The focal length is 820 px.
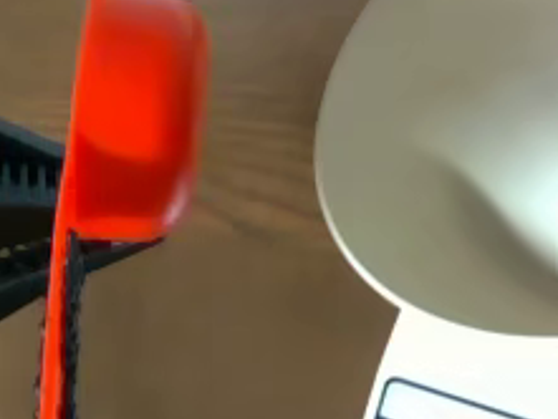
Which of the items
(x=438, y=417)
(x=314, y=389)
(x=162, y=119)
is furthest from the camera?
(x=314, y=389)

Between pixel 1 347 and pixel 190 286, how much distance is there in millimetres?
176

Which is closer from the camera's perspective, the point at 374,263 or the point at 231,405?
the point at 374,263

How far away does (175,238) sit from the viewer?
490 millimetres

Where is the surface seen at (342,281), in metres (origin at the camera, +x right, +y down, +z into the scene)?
(0.028, 0.035, 0.410)

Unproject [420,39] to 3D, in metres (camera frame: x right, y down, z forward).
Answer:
(0.050, -0.064, 0.336)

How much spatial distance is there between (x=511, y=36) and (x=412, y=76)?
3.9 cm

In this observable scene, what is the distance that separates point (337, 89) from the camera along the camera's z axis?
0.321 metres

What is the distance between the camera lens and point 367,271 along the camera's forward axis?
0.279 meters

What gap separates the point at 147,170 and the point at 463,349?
19.7cm

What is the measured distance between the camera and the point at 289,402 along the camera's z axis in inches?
15.69

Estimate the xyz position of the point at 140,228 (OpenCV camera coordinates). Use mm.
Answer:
(-31, 4, 186)

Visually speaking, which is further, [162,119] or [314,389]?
[314,389]

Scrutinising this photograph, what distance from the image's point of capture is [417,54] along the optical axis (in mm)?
337

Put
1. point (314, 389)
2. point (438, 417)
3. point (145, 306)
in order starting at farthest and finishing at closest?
1. point (145, 306)
2. point (314, 389)
3. point (438, 417)

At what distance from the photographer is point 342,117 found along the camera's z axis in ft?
1.054

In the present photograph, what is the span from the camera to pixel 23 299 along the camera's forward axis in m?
0.202

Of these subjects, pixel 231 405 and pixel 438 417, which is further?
pixel 231 405

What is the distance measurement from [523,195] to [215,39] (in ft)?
0.893

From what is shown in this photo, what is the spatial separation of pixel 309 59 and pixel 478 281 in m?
0.211

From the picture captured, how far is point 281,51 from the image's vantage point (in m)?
0.503

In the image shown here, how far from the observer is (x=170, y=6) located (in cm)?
19.1

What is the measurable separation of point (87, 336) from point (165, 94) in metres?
0.352
